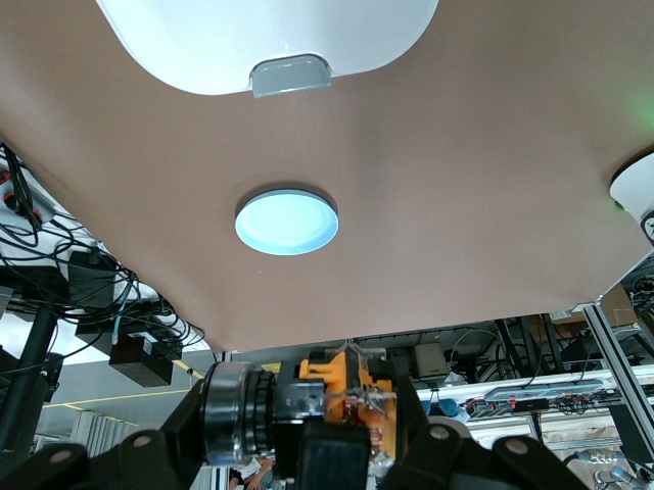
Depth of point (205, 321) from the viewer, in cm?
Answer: 109.1 centimeters
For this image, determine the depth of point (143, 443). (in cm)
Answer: 10.7 centimeters
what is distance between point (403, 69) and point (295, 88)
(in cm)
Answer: 22.5 centimeters
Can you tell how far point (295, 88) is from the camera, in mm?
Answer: 326 millimeters
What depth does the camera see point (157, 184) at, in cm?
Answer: 62.9 centimeters
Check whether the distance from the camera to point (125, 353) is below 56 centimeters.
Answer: no
